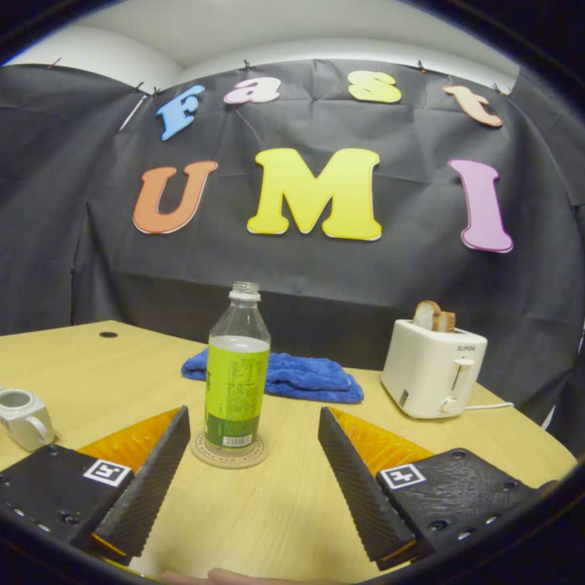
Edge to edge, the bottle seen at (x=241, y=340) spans 5.5 centimeters.
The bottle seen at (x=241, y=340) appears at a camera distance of 22.2 centimeters.
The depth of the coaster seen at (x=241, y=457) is 23.2 centimeters.
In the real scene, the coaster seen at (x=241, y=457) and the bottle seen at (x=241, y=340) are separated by 15.5 centimeters, point to point.
